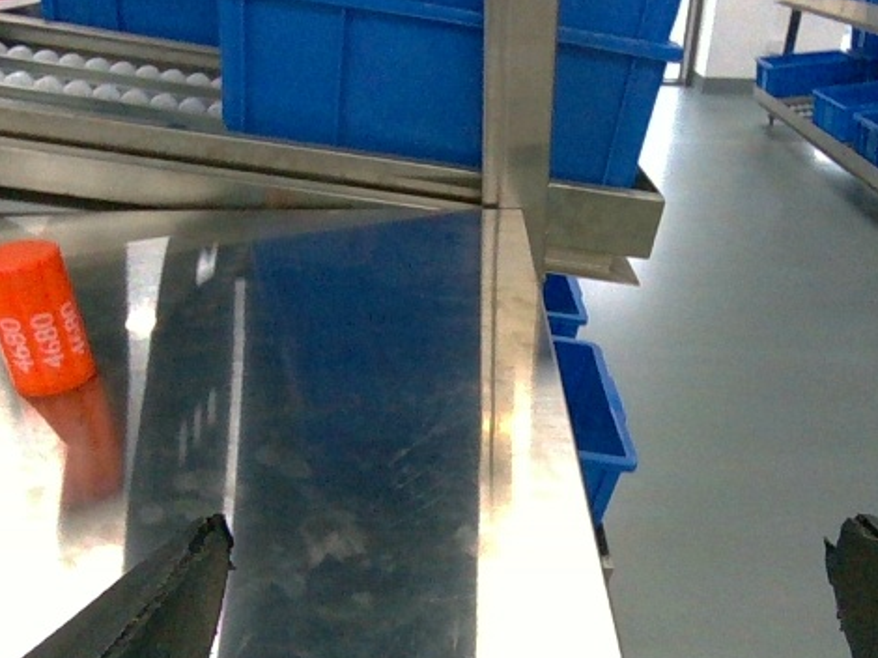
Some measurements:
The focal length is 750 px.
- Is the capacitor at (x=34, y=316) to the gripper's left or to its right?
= left
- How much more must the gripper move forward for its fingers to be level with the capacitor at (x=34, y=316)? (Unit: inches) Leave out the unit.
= 11.9
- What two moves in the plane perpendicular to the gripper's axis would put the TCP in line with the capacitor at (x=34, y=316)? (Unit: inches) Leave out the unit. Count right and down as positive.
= -10.1, 4.6
